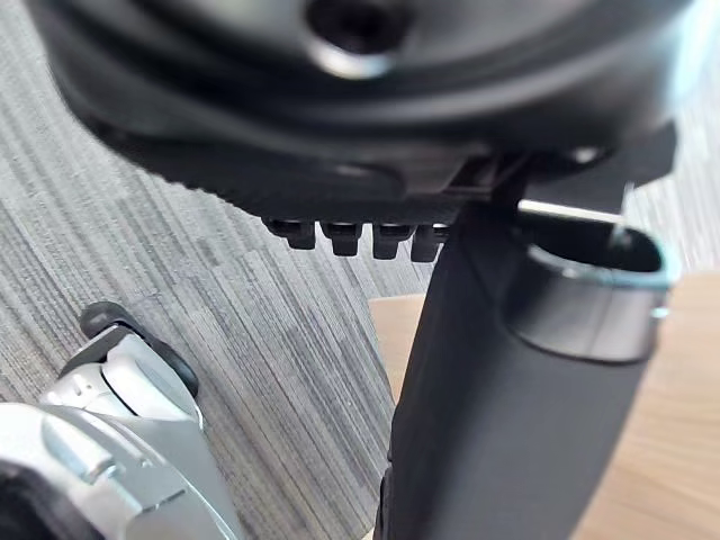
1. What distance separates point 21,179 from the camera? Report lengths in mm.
434 millimetres.
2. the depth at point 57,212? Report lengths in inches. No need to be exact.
Looks like 18 inches.
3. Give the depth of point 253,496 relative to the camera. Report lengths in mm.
It's about 573 millimetres away.
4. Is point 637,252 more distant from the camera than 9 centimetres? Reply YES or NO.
NO.
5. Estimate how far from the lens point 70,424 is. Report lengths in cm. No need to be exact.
It's about 18 centimetres away.
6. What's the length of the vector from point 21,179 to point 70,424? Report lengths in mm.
I'd say 448 millimetres.
